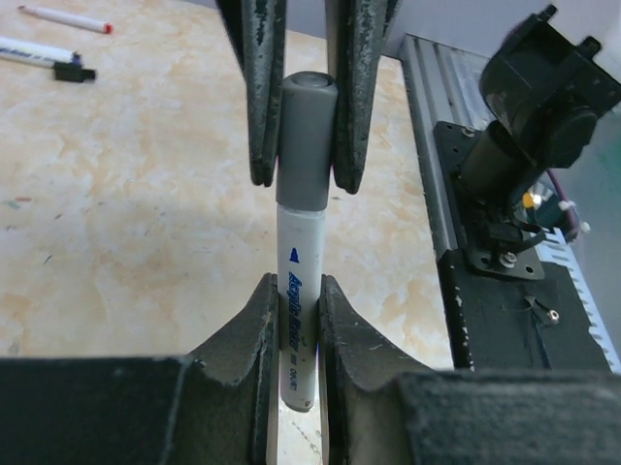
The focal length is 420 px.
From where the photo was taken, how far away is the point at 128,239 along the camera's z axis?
0.280 meters

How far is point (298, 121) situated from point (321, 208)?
0.024 metres

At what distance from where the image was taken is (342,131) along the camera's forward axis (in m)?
0.088

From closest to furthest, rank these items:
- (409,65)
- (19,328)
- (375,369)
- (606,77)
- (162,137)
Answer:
(375,369) < (19,328) < (606,77) < (162,137) < (409,65)

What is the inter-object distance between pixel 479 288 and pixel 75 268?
0.953ft

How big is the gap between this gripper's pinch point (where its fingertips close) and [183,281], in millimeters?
146

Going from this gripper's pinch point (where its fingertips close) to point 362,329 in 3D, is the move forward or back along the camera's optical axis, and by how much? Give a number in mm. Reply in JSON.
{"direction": "back", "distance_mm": 53}

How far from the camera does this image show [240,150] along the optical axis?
1.194ft

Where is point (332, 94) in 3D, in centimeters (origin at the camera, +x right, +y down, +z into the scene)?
(0.4, -2.8, 8.5)

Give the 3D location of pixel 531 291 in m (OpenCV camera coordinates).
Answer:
(0.177, 0.047, 0.339)

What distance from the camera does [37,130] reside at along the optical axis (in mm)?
318

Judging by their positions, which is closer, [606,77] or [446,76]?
[606,77]

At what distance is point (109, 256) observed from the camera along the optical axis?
269 mm

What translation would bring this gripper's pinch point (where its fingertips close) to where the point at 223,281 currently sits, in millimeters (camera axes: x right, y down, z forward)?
(-54, 13, 130)

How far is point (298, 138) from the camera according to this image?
0.292 feet

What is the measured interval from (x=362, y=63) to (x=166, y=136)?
305 mm

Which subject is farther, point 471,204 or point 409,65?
point 409,65

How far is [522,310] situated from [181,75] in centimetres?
37.2

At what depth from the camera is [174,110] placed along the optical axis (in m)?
0.374

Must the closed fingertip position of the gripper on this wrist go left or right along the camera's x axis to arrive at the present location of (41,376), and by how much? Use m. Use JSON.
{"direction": "left", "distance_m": 0.018}

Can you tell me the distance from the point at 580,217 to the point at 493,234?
149 mm

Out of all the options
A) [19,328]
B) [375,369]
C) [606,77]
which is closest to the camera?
[375,369]

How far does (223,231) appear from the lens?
1.003ft

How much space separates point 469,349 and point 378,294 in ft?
0.237

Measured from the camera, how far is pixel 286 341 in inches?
4.99

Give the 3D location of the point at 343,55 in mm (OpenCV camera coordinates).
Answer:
(7, -36, 85)
